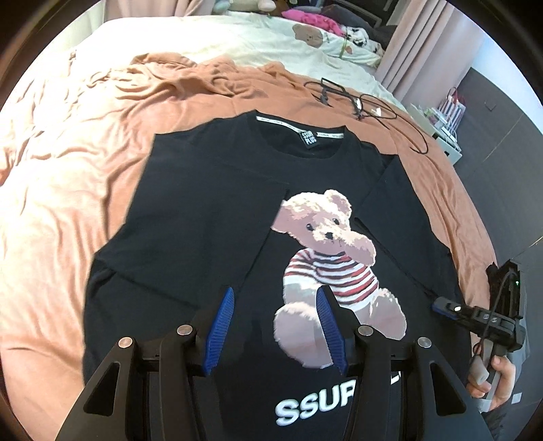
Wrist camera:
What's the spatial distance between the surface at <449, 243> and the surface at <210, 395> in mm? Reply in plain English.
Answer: The segment joining the surface at <449, 243> and the surface at <210, 395> has a length of 501mm.
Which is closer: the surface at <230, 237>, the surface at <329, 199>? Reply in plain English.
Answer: The nearer to the camera, of the surface at <230, 237> and the surface at <329, 199>, is the surface at <230, 237>.
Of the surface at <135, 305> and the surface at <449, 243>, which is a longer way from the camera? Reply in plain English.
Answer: Between the surface at <135, 305> and the surface at <449, 243>, the one lying at greater depth is the surface at <449, 243>.
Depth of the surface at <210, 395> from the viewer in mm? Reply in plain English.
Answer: The estimated depth of the surface at <210, 395> from the camera is 133mm.
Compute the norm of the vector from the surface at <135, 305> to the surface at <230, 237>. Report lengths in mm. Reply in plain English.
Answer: Going straight from the surface at <135, 305> to the surface at <230, 237> covers 124mm.
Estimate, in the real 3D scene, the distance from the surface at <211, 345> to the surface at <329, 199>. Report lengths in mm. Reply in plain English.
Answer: distance from the surface at <211, 345> to the surface at <329, 199> is roughly 261mm
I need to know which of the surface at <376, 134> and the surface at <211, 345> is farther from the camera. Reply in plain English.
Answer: Measured from the camera, the farther of the surface at <376, 134> and the surface at <211, 345> is the surface at <376, 134>.
